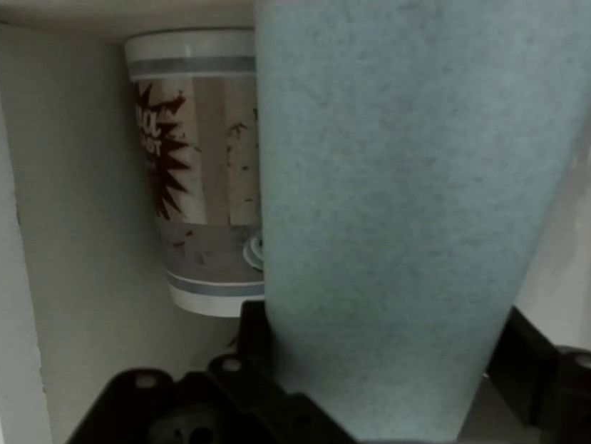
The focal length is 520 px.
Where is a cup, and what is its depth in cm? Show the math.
Pixel: (192, 65)
Edge pixels: (188, 30), (201, 314)
Size in pixels = √((201 − 188)² + (314 − 30)²) = 284 px
Actual size ≈ 11.2 cm
Distance = focal length × actual size / size in pixels = 520 × 11.2 / 284 = 20.5 cm
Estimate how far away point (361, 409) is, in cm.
14.2
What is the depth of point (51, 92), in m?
0.18
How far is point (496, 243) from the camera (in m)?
0.11
